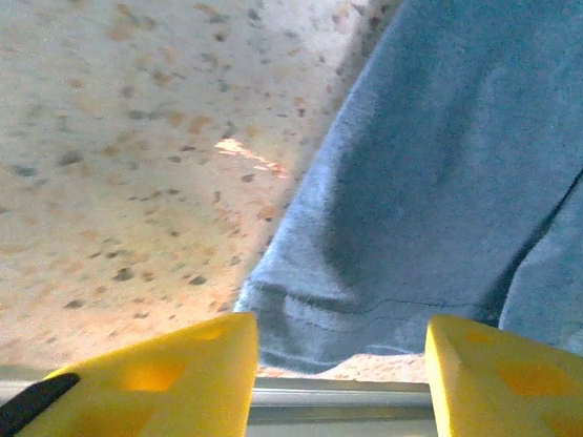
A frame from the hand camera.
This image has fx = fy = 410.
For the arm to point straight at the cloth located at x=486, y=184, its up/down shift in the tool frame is 0.021 m up.
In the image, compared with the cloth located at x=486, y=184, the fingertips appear lower.
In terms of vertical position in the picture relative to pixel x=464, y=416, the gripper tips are further up.
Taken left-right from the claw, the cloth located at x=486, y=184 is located 0.040 m to the right.
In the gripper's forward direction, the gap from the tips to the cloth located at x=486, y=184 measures 0.036 m.
